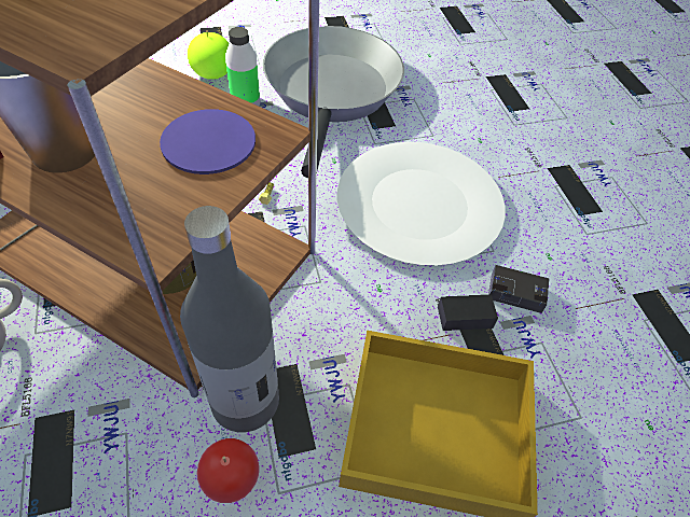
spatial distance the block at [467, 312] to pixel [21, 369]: 52 cm
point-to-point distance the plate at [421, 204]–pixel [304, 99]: 29 cm
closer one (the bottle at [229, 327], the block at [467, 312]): the bottle
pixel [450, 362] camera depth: 65 cm
